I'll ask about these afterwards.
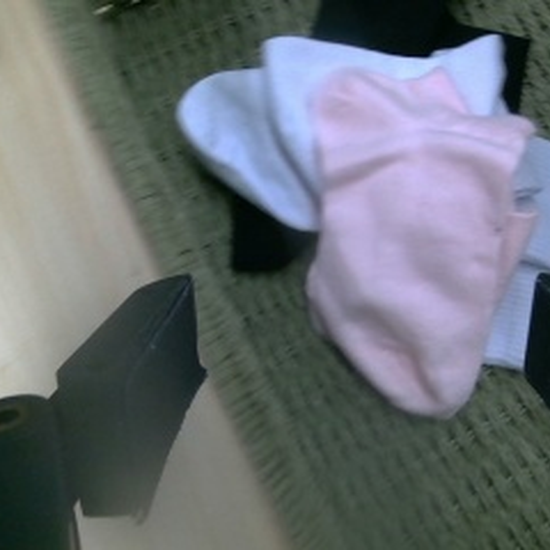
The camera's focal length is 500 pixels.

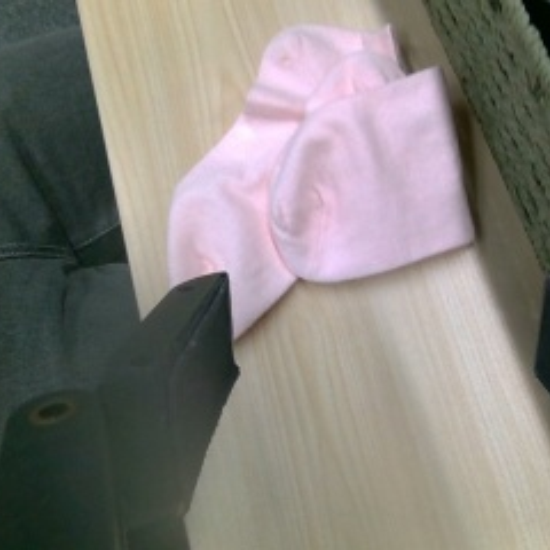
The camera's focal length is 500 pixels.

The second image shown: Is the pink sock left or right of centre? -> right
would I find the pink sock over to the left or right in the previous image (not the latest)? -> right
